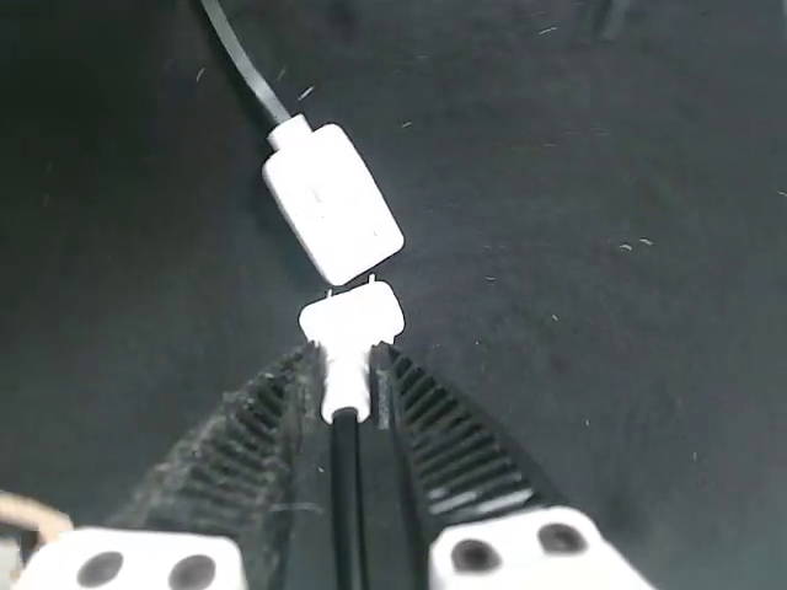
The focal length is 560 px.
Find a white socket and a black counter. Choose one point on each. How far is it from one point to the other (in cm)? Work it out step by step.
White socket: pixel (335, 203), depth ≈ 19.0 cm
Black counter: pixel (615, 184), depth ≈ 24.0 cm
Offset across the image ≈ 11.7 cm
Depth offset = 24.0 - 19.0 = 5.0 cm
Total distance = sqrt(offset across the image^2 + depth offset^2) = sqrt(11.7^2 + 5.0^2) = 12.7 cm
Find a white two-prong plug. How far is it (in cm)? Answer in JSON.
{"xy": [353, 322], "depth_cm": 13.8}
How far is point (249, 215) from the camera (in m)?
0.202
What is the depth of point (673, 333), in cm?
26.5
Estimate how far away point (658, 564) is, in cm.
29.5
